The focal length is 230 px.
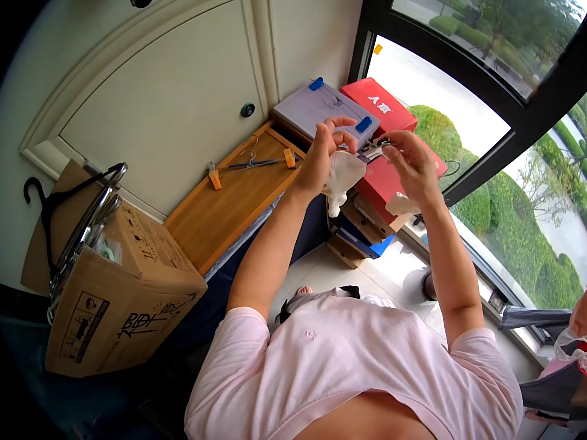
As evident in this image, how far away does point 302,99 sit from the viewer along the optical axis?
0.660 metres

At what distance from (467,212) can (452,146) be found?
142.9cm

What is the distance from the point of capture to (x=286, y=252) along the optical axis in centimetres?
35.1

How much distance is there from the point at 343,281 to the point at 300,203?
106.8cm

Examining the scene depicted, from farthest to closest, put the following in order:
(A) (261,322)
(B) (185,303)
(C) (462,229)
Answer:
(C) (462,229) > (B) (185,303) > (A) (261,322)

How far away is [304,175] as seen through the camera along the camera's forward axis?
30.7 centimetres

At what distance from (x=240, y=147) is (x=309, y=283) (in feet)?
2.971

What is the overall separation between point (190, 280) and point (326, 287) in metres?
0.967

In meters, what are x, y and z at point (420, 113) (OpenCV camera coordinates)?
(2.202, -1.898, 3.207)

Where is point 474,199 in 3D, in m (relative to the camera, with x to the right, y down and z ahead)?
(3.664, -0.387, 3.507)

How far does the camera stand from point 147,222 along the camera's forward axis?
49.0 cm

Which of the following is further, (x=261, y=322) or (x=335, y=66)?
(x=335, y=66)

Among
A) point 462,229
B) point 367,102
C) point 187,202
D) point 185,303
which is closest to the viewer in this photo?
point 185,303

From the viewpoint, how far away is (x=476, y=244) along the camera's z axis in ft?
3.514

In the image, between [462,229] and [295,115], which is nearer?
[295,115]

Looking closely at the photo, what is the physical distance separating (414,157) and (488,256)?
53.60 inches

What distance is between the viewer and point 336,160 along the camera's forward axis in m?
0.325

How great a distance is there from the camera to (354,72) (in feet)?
2.641

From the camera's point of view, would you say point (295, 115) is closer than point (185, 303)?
No

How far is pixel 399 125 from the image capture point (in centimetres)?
68.1

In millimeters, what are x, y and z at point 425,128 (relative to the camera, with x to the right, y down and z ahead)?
(2157, -1533, 3076)

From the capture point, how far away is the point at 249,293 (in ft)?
1.071

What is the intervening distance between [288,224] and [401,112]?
670 millimetres
